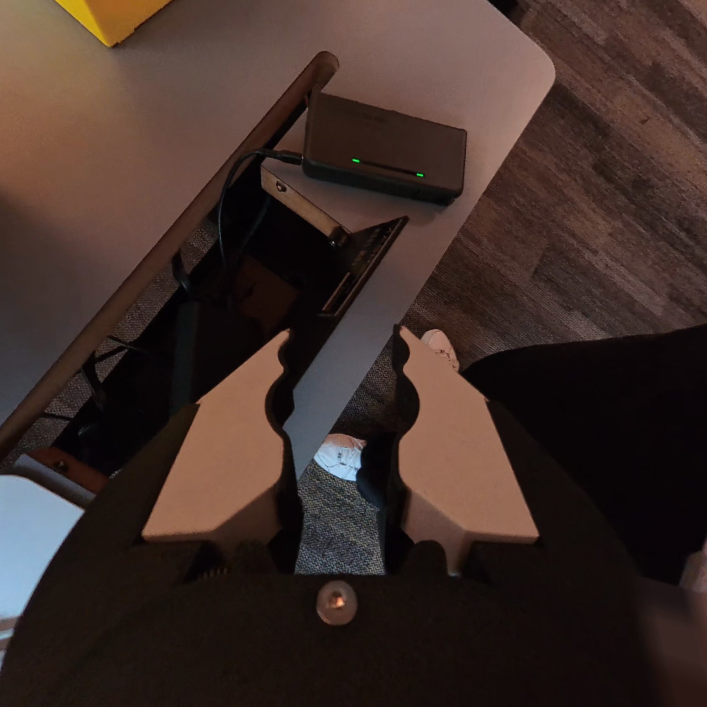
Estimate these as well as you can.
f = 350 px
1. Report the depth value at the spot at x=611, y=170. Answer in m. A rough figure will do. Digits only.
1.29
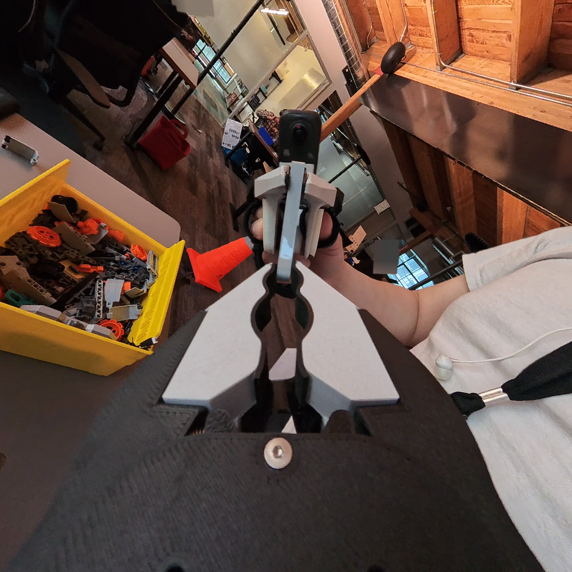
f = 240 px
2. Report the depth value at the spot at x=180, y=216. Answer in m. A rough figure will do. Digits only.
2.08
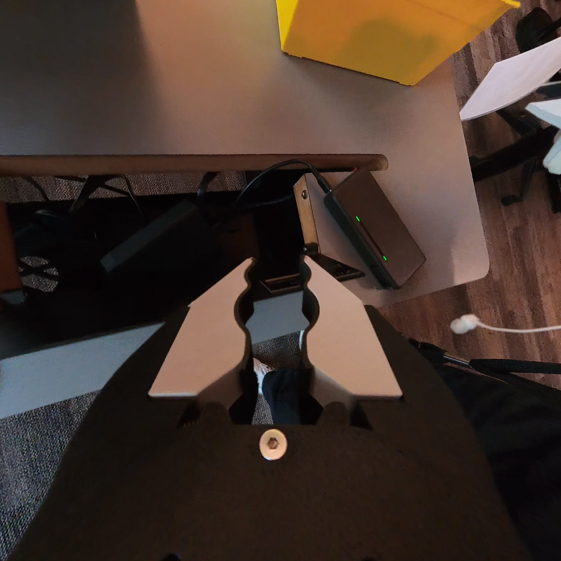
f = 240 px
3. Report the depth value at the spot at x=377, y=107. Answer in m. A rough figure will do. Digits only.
0.29
